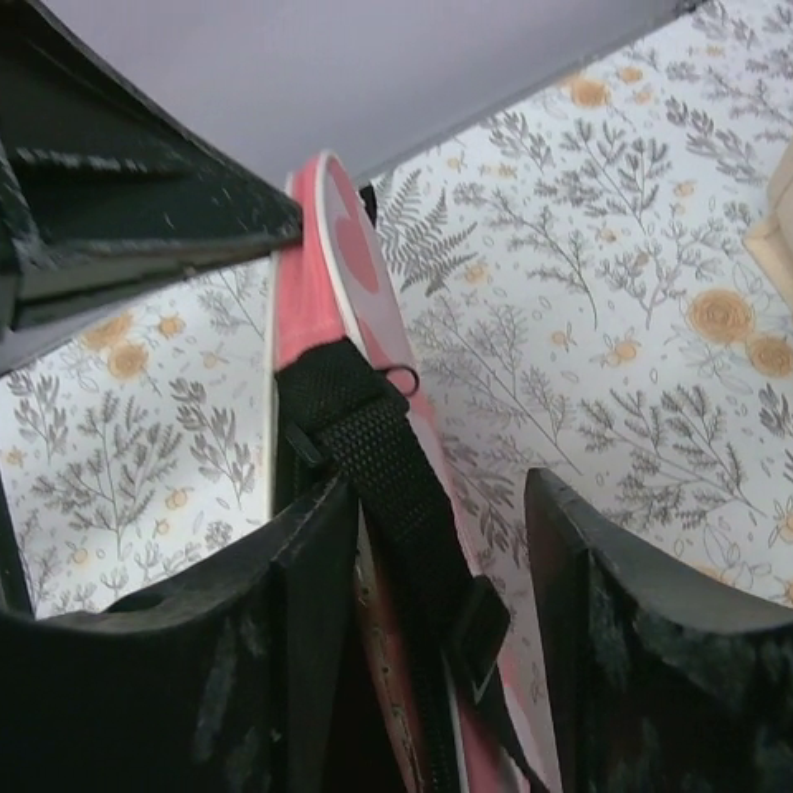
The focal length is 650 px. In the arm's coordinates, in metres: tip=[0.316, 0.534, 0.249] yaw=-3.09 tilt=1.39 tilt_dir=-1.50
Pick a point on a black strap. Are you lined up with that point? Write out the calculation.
Black strap: at (344, 413)
Spot straight below the gripper: (436, 487)
Gap right in the picture ~ -0.019 m
Gap up in the picture ~ 0.014 m
Picture right, in the arm's axes = (cos(yaw), sin(yaw)) = (cos(-3.09), sin(-3.09)) = (-0.999, -0.052)
Picture up, in the arm's axes = (-sin(yaw), cos(yaw)) = (0.052, -0.999)
Move = gap right * picture right + gap up * picture up = -0.019 * (-0.999, -0.052) + 0.014 * (0.052, -0.999) = (0.020, -0.013) m
New position = tip + move = (0.316, 0.534) + (0.020, -0.013) = (0.336, 0.521) m
Distance to move = sqrt(0.020**2 + (-0.013)**2) = 0.024 m
Lined up (within 0.02 m)? 0.024 >= 0.02, so no
